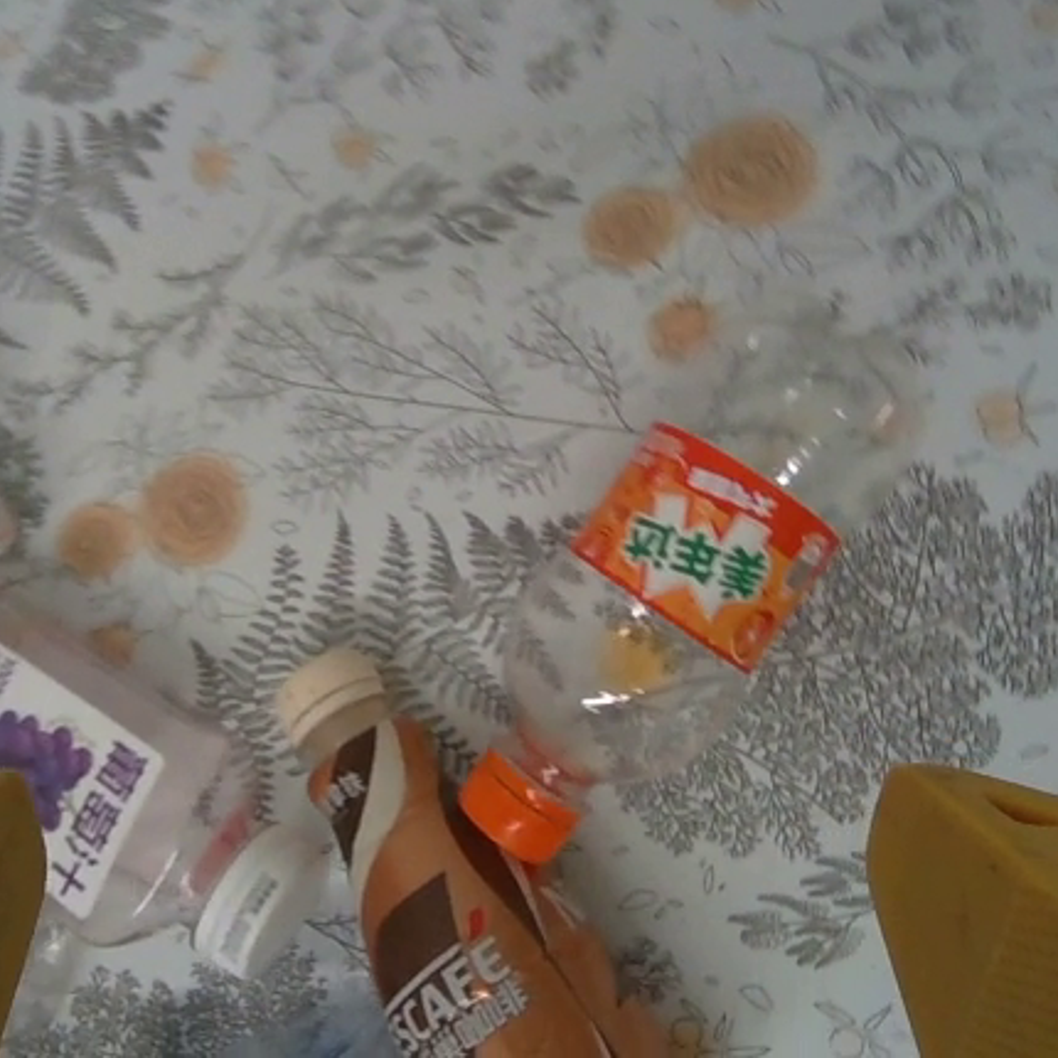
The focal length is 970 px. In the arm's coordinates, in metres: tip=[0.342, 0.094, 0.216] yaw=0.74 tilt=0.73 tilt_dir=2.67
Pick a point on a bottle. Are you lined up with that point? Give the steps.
Bottle: pixel (648, 626)
Spot straight below the gripper: (649, 732)
Offset right in the image ≈ 0.003 m
Offset up in the image ≈ 0.026 m
Image right, in the arm's axes = (cos(yaw), sin(yaw)) = (cos(0.74), sin(0.74)) = (0.738, 0.674)
Image up, in the arm's axes = (-sin(yaw), cos(yaw)) = (-0.674, 0.738)
Move = offset right * image right + offset up * image up = 0.003 * (0.738, 0.674) + 0.026 * (-0.674, 0.738) = (-0.015, 0.021) m
Goal = tip + move = (0.342, 0.094) + (-0.015, 0.021) = (0.327, 0.115) m
Length of the move = sqrt((-0.015)^2 + 0.021^2) = 0.026 m
Lined up (within 0.02 m)? 0.026 >= 0.02, so no
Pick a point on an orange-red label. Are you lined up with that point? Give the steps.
Orange-red label: pixel (697, 535)
Spot straight below the gripper: (649, 732)
Offset right in the image ≈ 0.016 m
Offset up in the image ≈ 0.047 m
Image right, in the arm's axes = (cos(yaw), sin(yaw)) = (cos(0.74), sin(0.74)) = (0.738, 0.674)
Image up, in the arm's axes = (-sin(yaw), cos(yaw)) = (-0.674, 0.738)
Move = offset right * image right + offset up * image up = 0.016 * (0.738, 0.674) + 0.047 * (-0.674, 0.738) = (-0.020, 0.045) m
Goal = tip + move = (0.342, 0.094) + (-0.020, 0.045) = (0.322, 0.139) m
Length of the move = sqrt((-0.020)^2 + 0.045^2) = 0.049 m
Lined up (within 0.02 m)? 0.049 >= 0.02, so no
